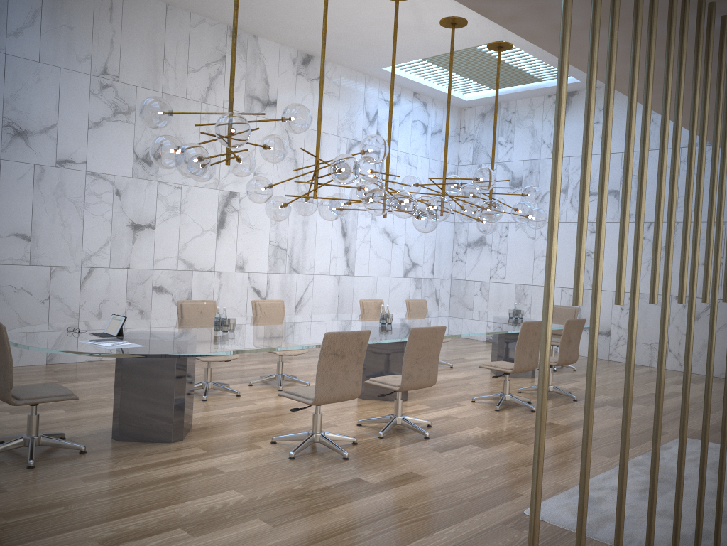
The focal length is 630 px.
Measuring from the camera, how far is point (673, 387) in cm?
892

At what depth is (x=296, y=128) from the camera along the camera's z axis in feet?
19.2

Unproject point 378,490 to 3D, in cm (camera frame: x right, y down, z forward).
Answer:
(10, 147, 427)

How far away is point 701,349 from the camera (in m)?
10.3

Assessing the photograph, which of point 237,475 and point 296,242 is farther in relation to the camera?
point 296,242

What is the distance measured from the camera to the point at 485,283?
523 inches

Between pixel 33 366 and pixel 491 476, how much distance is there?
5965 millimetres

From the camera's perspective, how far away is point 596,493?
4.36 meters

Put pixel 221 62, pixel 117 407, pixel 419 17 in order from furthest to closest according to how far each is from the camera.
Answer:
pixel 221 62 > pixel 419 17 > pixel 117 407

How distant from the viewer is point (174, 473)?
436cm

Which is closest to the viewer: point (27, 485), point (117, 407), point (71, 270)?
point (27, 485)

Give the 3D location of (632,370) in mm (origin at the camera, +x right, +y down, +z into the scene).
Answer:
(741, 269, 1732)

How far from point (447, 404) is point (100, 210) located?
5.17m

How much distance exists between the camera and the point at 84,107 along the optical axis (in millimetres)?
8146

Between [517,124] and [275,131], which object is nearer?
[275,131]

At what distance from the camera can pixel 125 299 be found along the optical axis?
8674mm

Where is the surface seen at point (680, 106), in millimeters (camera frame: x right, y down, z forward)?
(951, -499, 1888)

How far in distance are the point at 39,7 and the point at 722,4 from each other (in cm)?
794

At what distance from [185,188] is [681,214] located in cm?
807

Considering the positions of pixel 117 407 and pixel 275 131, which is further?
pixel 275 131

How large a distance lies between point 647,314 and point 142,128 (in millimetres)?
8729

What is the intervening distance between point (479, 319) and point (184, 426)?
15.2 ft

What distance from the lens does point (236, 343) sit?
4968mm
